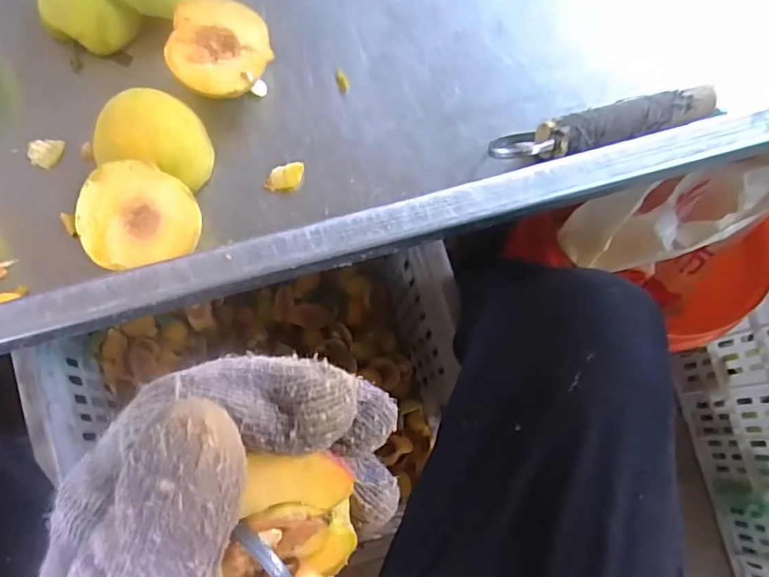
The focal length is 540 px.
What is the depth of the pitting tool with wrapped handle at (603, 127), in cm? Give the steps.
Opposite edges: (488, 155), (717, 98)
Real size ≈ 14.8 cm
Size in pixels = √((717 − 488)² + (155 − 98)²) = 236 px
Distance = focal length × real size / size in pixels = 540 × 14.8 / 236 = 33.9 cm
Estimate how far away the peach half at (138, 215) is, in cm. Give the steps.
Opposite edges: (74, 215), (202, 215)
Real size ≈ 7.2 cm
Size in pixels = 202 − 74 = 128 px
Distance = focal length × real size / size in pixels = 540 × 7.2 / 128 = 30.4 cm
